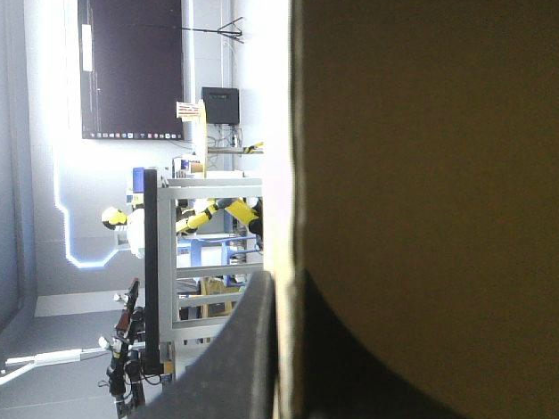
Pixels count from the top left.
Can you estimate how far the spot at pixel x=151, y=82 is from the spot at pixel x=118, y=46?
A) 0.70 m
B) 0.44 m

A

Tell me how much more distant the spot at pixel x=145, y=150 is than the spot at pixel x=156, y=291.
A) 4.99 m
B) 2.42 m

A

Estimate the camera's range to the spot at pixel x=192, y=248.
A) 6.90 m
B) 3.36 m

A

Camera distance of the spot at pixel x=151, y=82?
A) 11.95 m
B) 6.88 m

B

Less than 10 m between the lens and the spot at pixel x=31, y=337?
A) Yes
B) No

A

